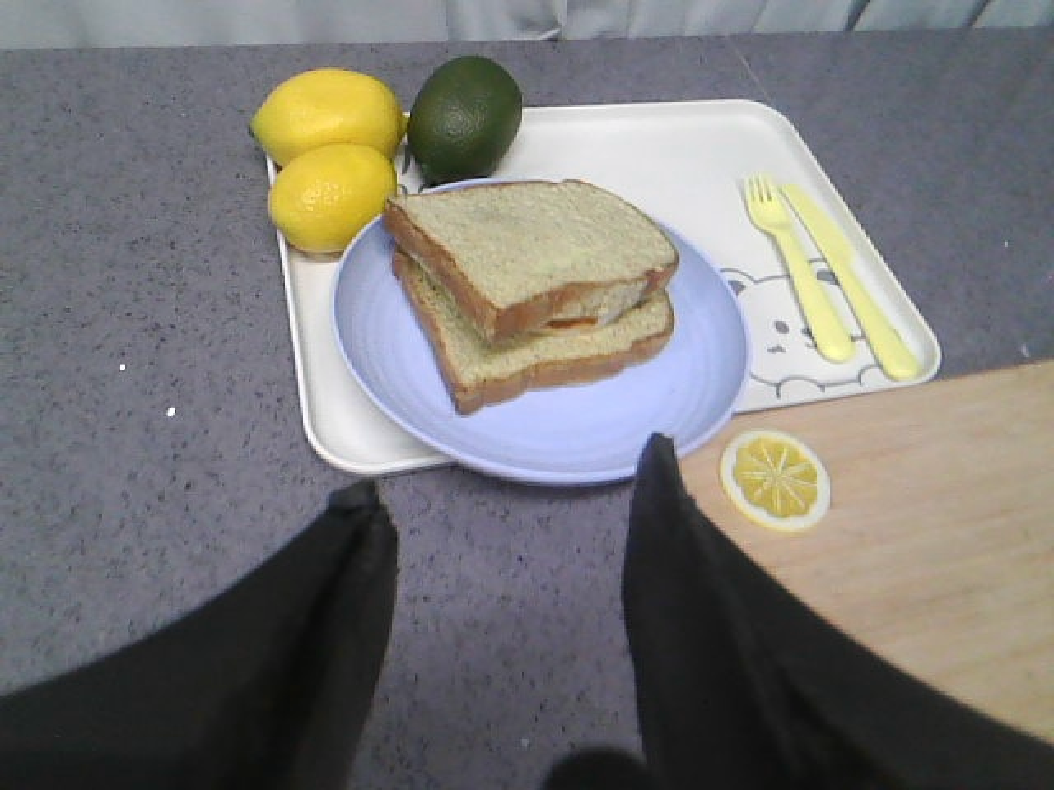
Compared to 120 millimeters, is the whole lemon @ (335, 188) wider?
no

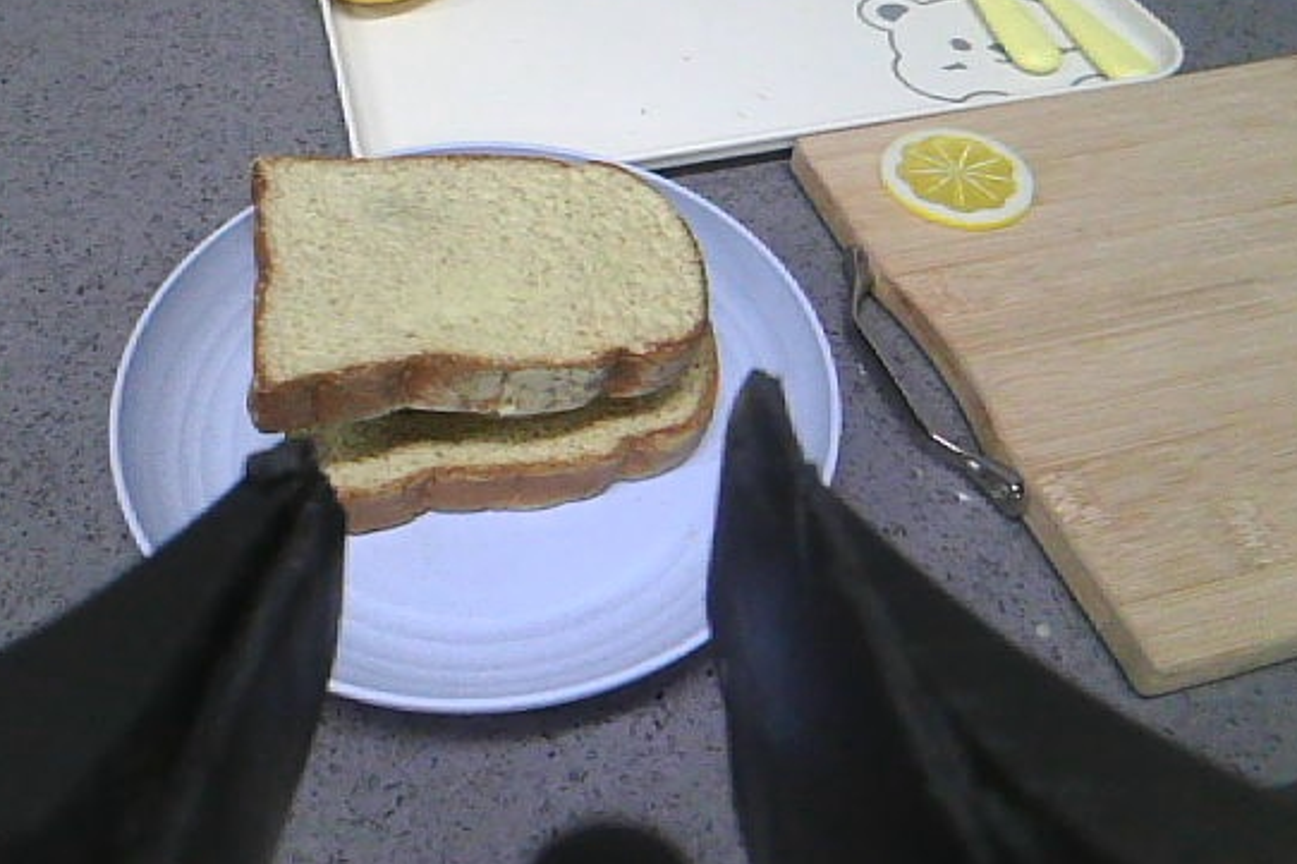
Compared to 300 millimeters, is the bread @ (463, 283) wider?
no

